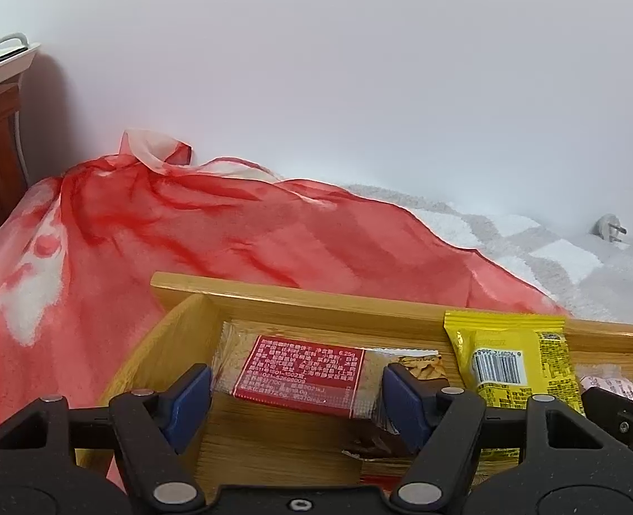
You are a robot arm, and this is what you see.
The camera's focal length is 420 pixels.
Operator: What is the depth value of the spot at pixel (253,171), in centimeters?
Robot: 35.6 cm.
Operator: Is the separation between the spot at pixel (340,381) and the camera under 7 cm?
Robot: Nope.
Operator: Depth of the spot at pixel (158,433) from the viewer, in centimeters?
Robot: 7.7 cm.
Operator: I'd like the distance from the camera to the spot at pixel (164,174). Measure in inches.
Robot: 13.3 in.
